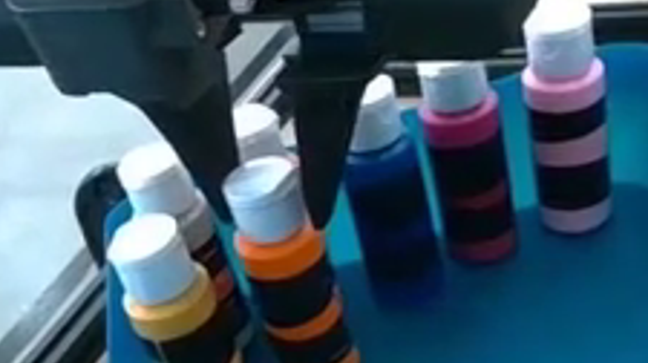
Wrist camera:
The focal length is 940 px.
Q: Suppose the small purple bottle seen at <387, 185> and the white cap seen at <148, 254> switched positions. On which side of the small purple bottle seen at <387, 185> would the white cap seen at <148, 254> then be, right or left?
A: right
Q: Would a block dropped immediately to the image-right of the white cap seen at <148, 254> crowd the space between the white cap seen at <148, 254> and the small purple bottle seen at <387, 185>?
A: yes
